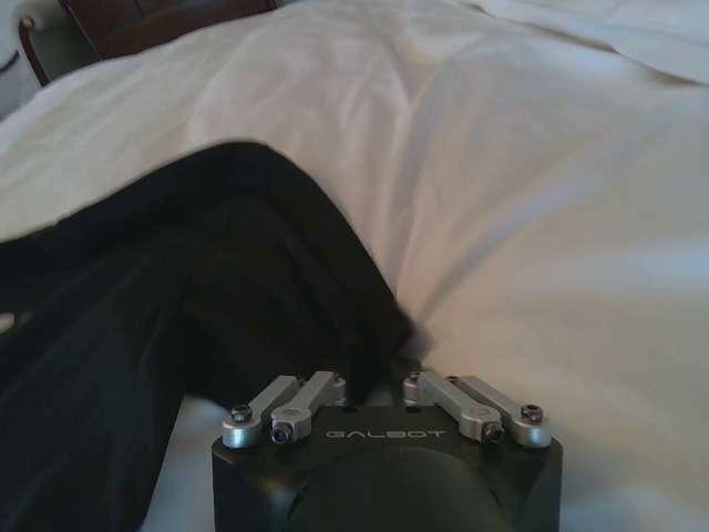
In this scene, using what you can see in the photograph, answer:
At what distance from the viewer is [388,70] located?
454mm

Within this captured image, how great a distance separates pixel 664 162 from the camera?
20.6 centimetres

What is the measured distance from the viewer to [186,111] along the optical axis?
0.563 metres

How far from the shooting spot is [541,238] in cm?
20.0

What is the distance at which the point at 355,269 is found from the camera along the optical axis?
0.783 ft

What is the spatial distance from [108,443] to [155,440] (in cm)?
2.2

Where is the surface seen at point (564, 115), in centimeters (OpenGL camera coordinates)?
(13.8, 9.8, -27.7)

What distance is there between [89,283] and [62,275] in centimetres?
6.2

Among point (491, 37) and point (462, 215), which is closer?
point (462, 215)

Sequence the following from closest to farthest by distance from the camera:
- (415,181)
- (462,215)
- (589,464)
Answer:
1. (589,464)
2. (462,215)
3. (415,181)

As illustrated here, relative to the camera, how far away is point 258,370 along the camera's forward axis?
0.195 metres

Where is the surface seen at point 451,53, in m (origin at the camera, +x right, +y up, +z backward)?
(0.101, 0.212, -0.426)

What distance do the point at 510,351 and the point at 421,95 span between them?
0.275 meters

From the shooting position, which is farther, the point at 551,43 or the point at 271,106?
the point at 271,106

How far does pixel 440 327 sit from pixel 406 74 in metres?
0.320

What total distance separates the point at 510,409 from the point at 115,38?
3.137 metres

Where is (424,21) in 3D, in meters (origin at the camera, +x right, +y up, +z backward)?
(0.096, 0.314, -0.548)

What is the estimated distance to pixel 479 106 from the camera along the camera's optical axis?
0.327 meters

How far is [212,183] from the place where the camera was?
0.325 m

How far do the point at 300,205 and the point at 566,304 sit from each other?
7.14 inches

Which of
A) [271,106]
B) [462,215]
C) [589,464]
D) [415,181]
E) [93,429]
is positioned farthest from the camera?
[271,106]

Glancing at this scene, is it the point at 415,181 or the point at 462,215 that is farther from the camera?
the point at 415,181

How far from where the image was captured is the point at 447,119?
328 mm
